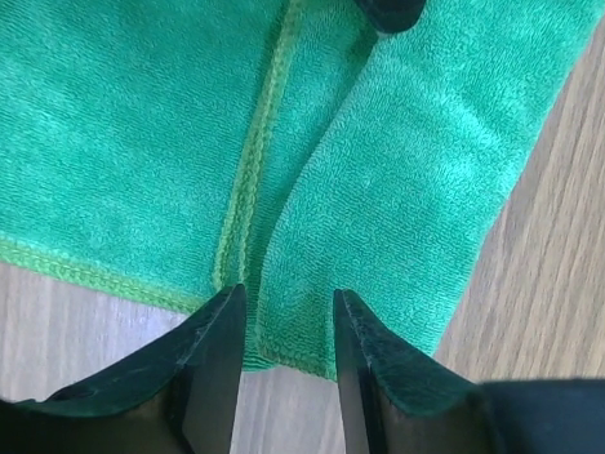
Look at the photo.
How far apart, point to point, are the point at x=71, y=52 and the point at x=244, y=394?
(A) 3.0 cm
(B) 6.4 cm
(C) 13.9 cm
(C)
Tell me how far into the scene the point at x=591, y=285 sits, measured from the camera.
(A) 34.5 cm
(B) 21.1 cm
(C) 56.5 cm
(B)
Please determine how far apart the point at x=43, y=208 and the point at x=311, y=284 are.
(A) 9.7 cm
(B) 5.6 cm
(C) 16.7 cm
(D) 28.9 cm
(A)
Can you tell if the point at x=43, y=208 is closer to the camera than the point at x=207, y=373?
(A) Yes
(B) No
(B)
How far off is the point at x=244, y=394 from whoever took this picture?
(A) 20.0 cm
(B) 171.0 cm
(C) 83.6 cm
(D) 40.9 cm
(A)
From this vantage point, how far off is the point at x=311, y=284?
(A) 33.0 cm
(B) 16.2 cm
(B)
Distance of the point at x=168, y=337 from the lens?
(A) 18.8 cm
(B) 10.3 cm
(B)
